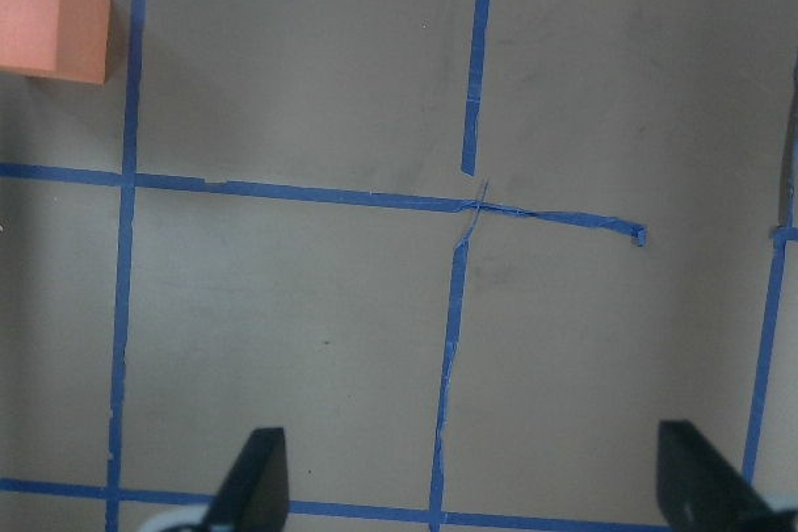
Query: distance gripper fingertips→the orange block? Report lengths in cm.
Result: Roughly 36.8 cm.
